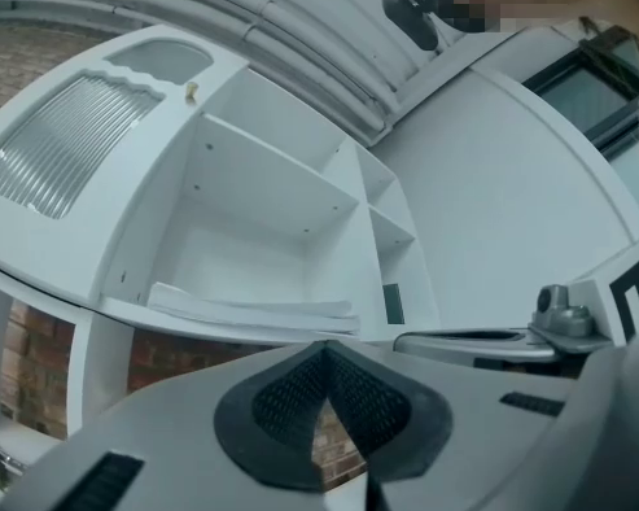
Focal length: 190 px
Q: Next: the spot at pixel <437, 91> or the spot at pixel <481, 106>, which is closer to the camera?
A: Closer: the spot at pixel <481, 106>
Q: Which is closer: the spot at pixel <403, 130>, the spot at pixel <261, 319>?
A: It looks like the spot at pixel <261, 319> is nearer.
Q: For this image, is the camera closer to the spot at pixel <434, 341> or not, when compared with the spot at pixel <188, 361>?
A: Yes
